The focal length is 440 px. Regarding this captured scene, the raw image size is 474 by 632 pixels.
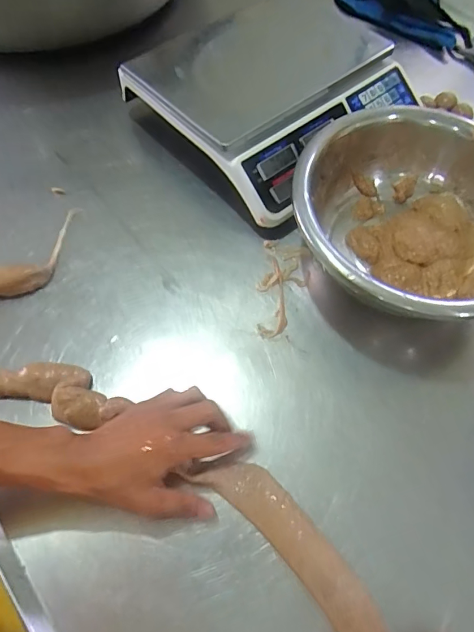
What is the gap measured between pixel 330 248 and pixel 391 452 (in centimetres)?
22.4

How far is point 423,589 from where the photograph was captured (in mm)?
396

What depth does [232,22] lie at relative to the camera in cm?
64.9

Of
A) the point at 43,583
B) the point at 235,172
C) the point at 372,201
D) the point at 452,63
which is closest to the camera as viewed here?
the point at 43,583

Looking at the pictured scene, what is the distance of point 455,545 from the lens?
42.5cm

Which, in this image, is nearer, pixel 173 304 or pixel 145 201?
pixel 173 304

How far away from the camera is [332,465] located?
0.456m

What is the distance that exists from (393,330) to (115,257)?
0.376 meters

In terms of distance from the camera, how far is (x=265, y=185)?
54.2 centimetres

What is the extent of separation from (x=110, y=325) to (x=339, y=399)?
28.0cm

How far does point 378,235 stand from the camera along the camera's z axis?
55.9 cm

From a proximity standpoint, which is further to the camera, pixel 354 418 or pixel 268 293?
pixel 268 293

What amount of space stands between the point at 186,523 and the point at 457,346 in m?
0.386

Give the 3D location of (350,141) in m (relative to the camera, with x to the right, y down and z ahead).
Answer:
(0.142, -0.216, 0.535)

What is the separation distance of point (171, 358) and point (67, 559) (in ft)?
0.708

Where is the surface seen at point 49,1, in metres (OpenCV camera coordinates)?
(-0.279, -0.468, 0.651)

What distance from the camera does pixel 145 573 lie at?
410 mm

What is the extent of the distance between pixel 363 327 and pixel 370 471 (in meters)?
0.204

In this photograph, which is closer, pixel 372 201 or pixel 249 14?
pixel 372 201

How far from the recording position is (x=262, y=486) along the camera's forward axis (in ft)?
1.387

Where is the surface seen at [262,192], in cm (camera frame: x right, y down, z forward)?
(3.3, -15.5, 54.4)

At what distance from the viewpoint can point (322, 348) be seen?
1.652ft

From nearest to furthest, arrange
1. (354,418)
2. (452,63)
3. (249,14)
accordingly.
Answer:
(354,418), (249,14), (452,63)
